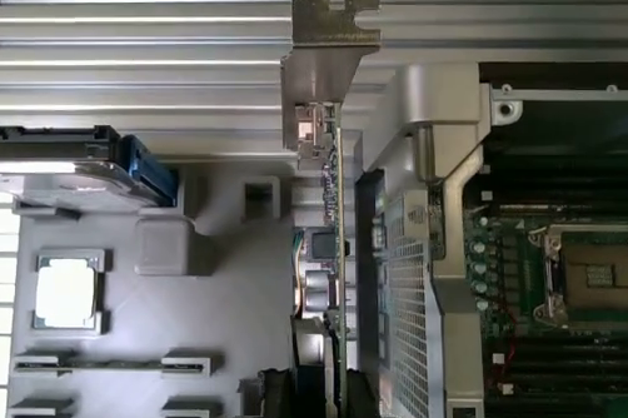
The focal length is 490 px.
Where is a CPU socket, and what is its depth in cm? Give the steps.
Position in the image: (602, 267)
Edges: (594, 225), (602, 320)
Apparent size = √((602 - 594)² + (320 - 225)²) = 95 px
Actual size ≈ 7.0 cm
Distance from the camera = focal length × actual size / apparent size = 490 × 7.0 / 95 = 36.1 cm
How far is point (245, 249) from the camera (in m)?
0.389
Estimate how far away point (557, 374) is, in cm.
35.2
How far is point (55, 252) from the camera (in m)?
0.381
